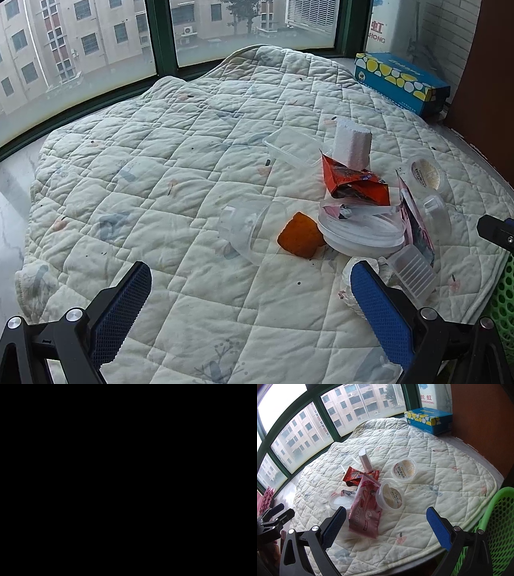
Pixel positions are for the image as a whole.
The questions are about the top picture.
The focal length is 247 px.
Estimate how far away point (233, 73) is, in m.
0.554
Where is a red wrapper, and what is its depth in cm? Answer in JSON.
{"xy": [353, 181], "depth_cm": 26.6}
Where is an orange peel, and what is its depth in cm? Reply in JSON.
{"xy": [299, 234], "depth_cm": 24.4}
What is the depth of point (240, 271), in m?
0.242
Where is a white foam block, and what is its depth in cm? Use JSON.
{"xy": [353, 143], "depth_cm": 29.1}
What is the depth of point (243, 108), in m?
0.450
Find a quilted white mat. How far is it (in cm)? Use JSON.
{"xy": [177, 171], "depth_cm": 34.0}
